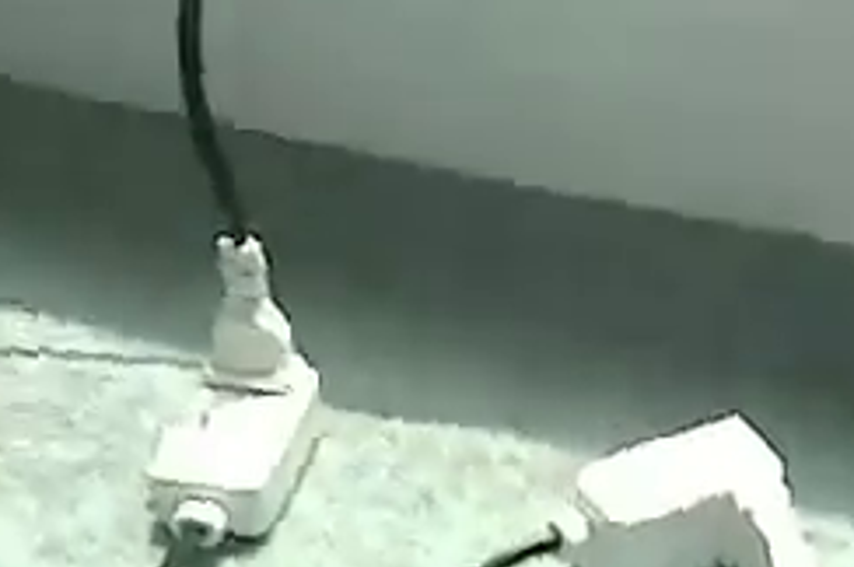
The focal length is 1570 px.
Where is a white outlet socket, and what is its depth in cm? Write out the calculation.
Location: (684, 505)
Edge pixels: (574, 541), (781, 475)
Apparent size = √((781 - 574)² + (541 - 475)²) = 217 px
Physical size ≈ 5.2 cm
Depth = focal length · physical size / apparent size = 1570 · 5.2 / 217 = 37.6 cm
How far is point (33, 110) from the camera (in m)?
0.533
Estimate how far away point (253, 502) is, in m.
0.370
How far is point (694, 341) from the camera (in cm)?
44.8
